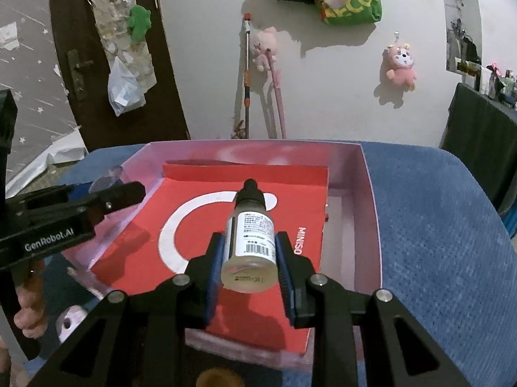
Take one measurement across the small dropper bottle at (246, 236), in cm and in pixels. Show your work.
Actual span ~ 2.4 cm
Endpoints: (225, 238), (273, 234)
Apparent span = sqrt((273 - 225)**2 + (238 - 234)**2) = 48 px
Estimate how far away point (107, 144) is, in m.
0.945
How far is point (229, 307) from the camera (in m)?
0.171
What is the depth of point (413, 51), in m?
0.784
